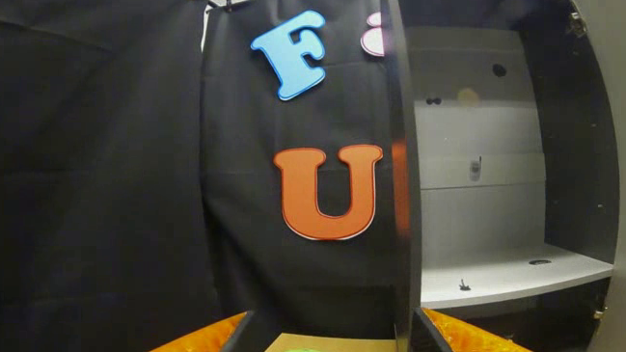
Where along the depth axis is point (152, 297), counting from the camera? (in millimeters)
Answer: Around 698 millimeters.
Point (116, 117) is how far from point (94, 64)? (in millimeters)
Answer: Roughly 177 millimeters in a straight line.
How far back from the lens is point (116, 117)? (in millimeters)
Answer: I'd estimate 666 millimeters.
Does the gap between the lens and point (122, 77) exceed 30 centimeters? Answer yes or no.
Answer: Yes
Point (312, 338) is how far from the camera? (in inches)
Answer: Roughly 30.7 inches from the viewpoint.
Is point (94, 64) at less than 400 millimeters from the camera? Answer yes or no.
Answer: No
